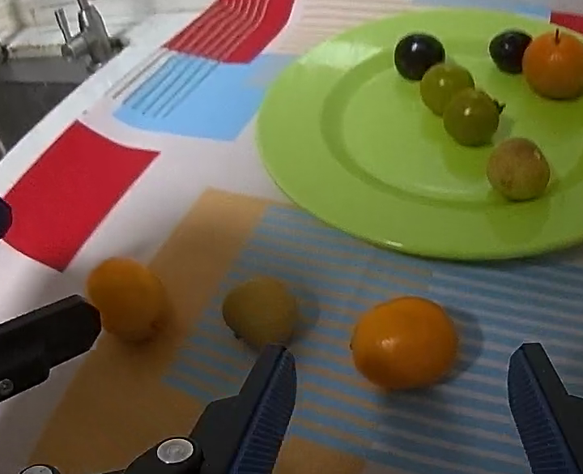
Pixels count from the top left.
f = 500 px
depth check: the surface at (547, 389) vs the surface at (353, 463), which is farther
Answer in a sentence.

It's the surface at (353, 463).

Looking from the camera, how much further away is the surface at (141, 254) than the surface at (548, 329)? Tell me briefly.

About 7.5 centimeters further away.

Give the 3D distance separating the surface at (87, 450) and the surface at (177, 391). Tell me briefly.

Close to 4.6 centimeters.

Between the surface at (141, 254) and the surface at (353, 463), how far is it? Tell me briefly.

Estimated: 14.4 centimeters.

